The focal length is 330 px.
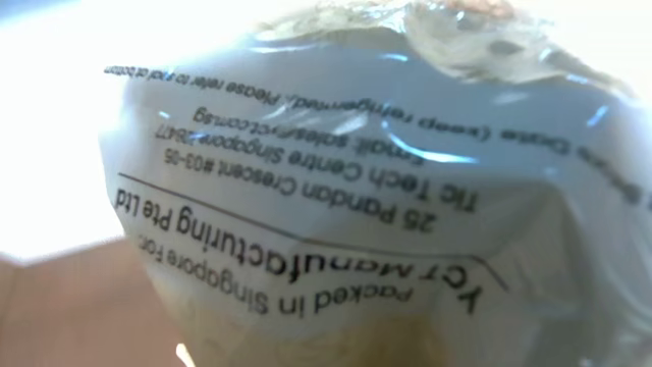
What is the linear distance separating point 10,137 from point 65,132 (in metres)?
0.066

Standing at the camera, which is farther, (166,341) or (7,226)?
(7,226)

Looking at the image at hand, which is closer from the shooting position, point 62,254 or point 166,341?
point 166,341

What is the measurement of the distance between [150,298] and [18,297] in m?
0.256

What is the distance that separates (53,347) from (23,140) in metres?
0.333

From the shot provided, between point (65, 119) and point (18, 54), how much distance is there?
0.094 meters

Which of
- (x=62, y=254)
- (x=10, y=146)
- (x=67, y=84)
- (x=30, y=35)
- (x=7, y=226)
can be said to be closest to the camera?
(x=30, y=35)

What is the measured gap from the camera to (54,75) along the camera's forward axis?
397 mm

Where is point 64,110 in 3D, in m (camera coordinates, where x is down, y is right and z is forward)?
(-0.097, -0.350, 0.434)

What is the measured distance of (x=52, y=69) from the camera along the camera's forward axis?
39.1 centimetres

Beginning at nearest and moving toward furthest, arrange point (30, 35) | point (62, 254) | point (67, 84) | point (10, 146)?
1. point (30, 35)
2. point (67, 84)
3. point (10, 146)
4. point (62, 254)

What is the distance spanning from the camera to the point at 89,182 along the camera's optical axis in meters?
0.545

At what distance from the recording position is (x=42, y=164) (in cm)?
49.4

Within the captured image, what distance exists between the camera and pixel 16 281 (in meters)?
0.607

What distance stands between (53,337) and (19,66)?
0.429 metres

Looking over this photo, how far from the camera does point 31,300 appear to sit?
1.906 feet

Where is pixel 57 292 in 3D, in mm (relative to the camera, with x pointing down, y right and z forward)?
(193, -483, 583)

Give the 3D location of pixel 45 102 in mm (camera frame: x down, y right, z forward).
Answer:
(-104, -363, 420)

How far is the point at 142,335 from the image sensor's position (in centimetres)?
52.1

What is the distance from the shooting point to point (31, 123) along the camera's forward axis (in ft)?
1.437

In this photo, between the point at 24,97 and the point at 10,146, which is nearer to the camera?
the point at 24,97

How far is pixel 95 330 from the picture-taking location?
0.535 meters

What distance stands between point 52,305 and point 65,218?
0.151 metres
